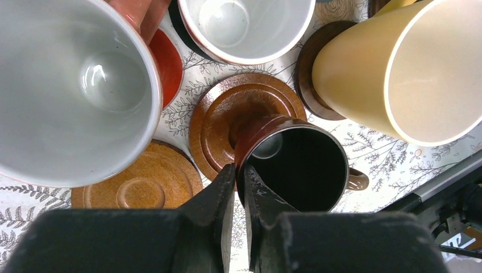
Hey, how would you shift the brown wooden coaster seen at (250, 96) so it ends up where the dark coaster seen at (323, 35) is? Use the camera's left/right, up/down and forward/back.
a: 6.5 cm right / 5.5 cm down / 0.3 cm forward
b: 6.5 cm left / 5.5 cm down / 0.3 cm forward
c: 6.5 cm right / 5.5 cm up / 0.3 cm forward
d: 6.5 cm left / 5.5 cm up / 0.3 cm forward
c
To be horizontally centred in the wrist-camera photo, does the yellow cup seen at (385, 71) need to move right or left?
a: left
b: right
a
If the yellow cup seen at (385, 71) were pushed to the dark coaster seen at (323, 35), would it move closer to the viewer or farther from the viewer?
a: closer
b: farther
b
